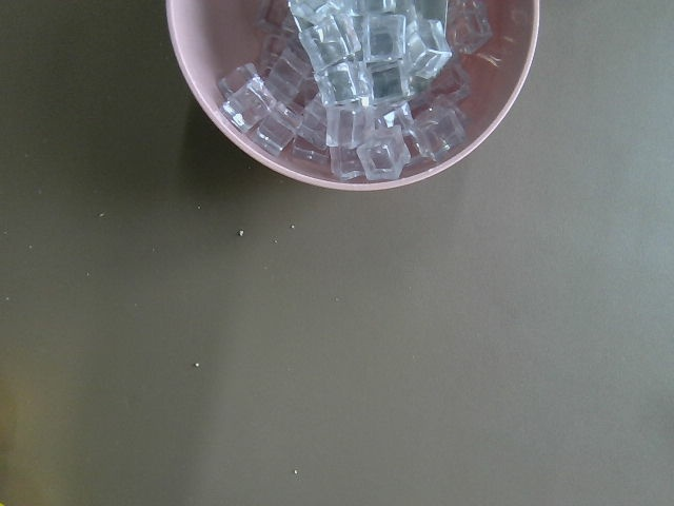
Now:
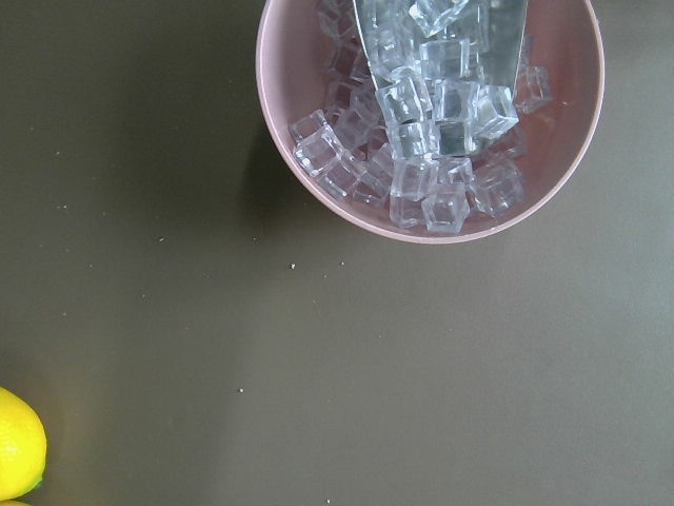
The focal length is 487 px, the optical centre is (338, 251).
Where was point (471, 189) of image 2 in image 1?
[411, 134]
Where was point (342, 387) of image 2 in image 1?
[302, 354]
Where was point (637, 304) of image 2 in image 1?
[602, 248]
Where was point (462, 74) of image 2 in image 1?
[387, 7]
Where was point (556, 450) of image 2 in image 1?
[527, 404]
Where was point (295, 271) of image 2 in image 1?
[244, 238]
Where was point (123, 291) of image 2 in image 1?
[67, 271]
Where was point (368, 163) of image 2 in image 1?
[304, 116]
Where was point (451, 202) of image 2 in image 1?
[386, 145]
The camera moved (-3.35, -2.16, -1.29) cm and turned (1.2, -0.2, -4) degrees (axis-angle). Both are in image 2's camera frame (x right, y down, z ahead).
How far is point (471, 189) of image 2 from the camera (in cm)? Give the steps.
Same point in image 1: (411, 134)
Lens distortion: small
With the camera's turn undone = (411, 134) rotated by (-1.2, 0.2, 4) degrees = (420, 150)
Parallax in x = 420 - 471 = -51 px
Pixels from centre = 420 - 338 = 82 px
Depth = (focal length * move right - pixels from centre * move ahead) / parallax = (487 * (-3.35) - 82 * (-1.29)) / (-51) = (-1631.45 - (-105.78)) / (-51) = -1525.67 / (-51) = 29.9 cm
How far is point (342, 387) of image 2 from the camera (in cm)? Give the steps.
Same point in image 1: (302, 354)
Lens distortion: small
With the camera's turn undone = (302, 354) rotated by (-1.2, 0.2, 4) degrees = (296, 362)
Parallax in x = 296 - 342 = -46 px
Pixels from centre = 296 - 338 = -42 px
Depth = (focal length * move right - pixels from centre * move ahead) / parallax = (487 * (-3.35) - (-42) * (-1.29)) / (-46) = (-1631.45 - 54.18) / (-46) = -1685.63 / (-46) = 36.6 cm
